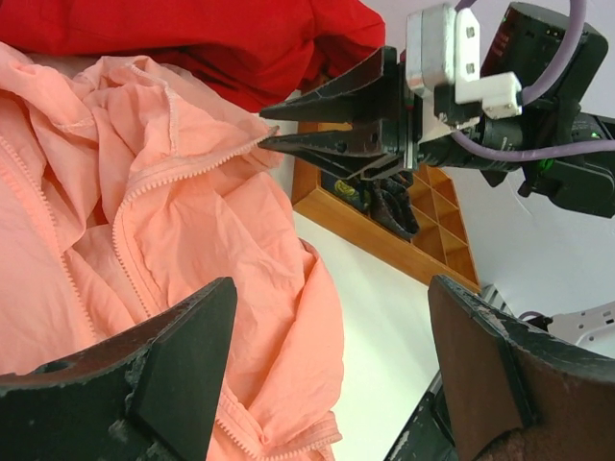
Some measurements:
[request] Given 14 centimeters, is the spot at 496,128 nearer the camera than that? Return a boolean.
[reply] False
[request] Compute the depth of the spot at 418,210 in camera coordinates. [centimeters]
[reply] 62.9 centimeters
[request] How far is the spot at 496,128 to the spot at 119,186? [centimeters]
[reply] 27.1 centimeters
[request] What distance separates the spot at 190,148 from the spot at 369,74? [centimeters]
[reply] 14.1 centimeters
[request] Let me check the distance from the spot at 505,231 to the spot at 418,210. [centimeters]
[reply] 26.0 centimeters
[request] Tell me if the spot at 505,231 is farther away than the spot at 190,373. Return a boolean.
[reply] True
